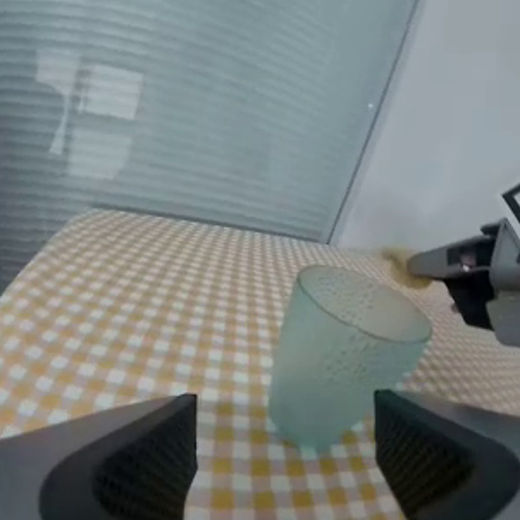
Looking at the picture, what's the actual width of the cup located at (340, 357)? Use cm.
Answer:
That'd be about 6.1 cm.
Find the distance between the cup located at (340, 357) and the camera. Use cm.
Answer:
Around 10.6 cm.
